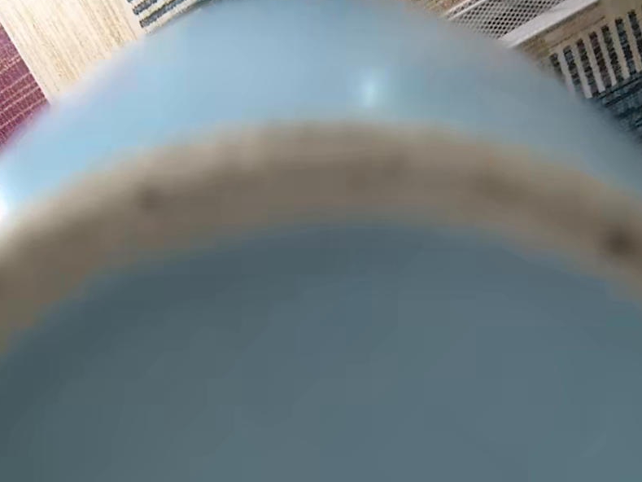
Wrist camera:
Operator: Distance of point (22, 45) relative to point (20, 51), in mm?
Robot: Approx. 7 millimeters.
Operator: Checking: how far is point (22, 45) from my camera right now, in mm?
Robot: Approx. 657 millimeters.
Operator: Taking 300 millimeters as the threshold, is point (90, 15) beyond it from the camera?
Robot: Yep.
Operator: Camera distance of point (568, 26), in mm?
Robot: Approx. 646 millimeters.
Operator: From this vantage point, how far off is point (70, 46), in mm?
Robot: Approx. 657 millimeters.
